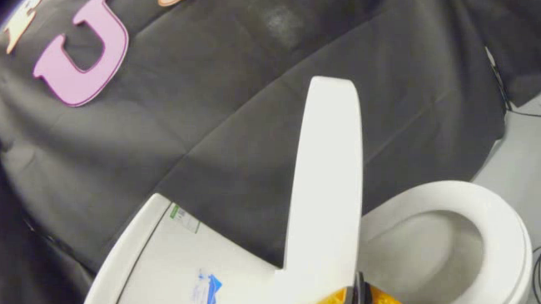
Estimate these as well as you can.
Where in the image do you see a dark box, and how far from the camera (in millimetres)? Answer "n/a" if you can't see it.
n/a
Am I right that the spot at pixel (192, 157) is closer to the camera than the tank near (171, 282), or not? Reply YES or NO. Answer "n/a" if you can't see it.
NO.
